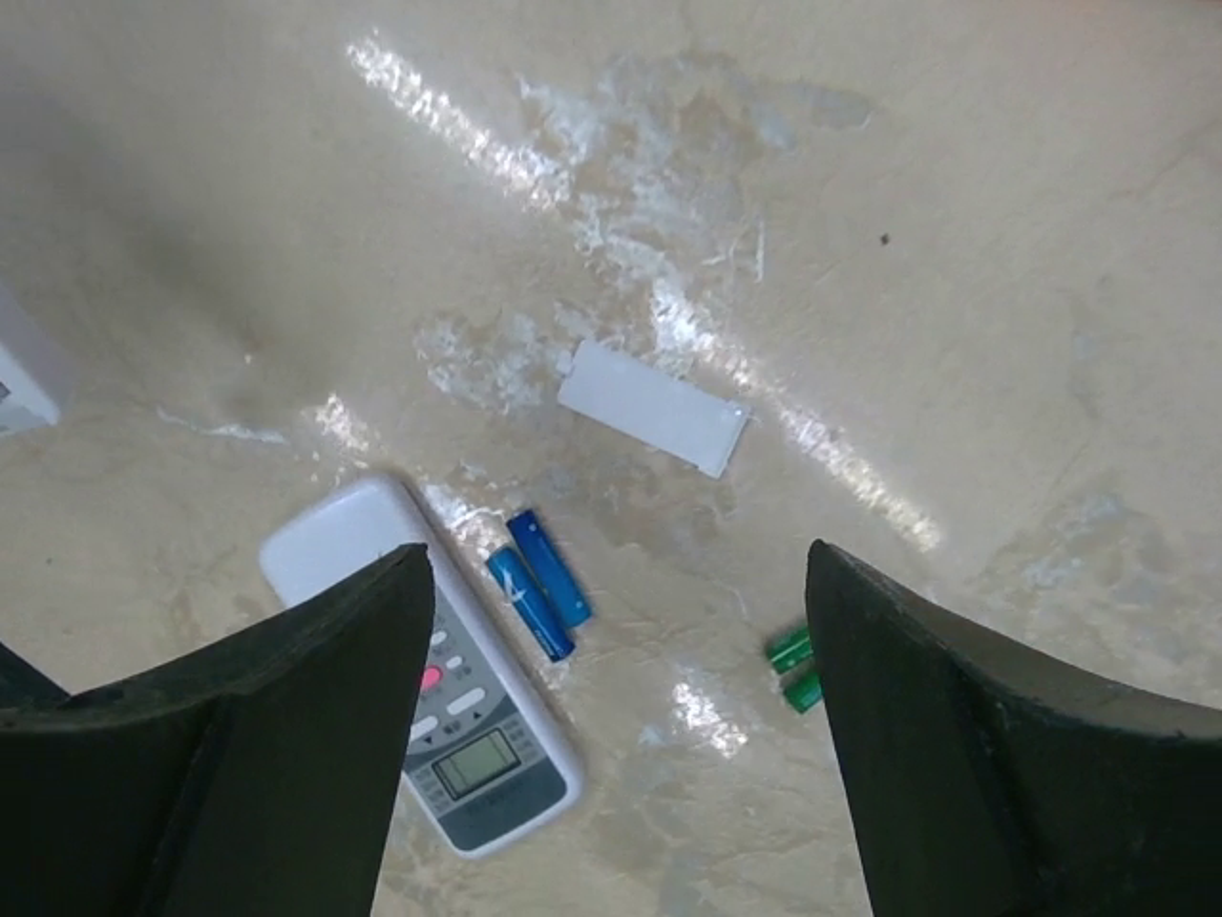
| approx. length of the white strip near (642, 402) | 6.1cm |
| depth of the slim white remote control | 25.4cm |
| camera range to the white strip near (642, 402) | 25.6cm |
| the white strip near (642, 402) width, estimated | 2.3cm |
